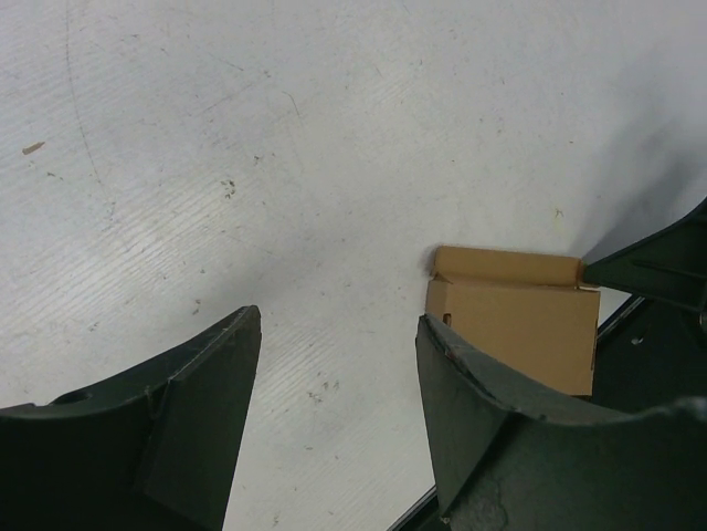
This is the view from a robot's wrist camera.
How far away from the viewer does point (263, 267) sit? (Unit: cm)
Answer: It's 28.4 cm away.
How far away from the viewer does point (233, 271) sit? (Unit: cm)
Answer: It's 27.8 cm away.
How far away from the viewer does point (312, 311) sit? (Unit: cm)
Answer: It's 29.4 cm away.
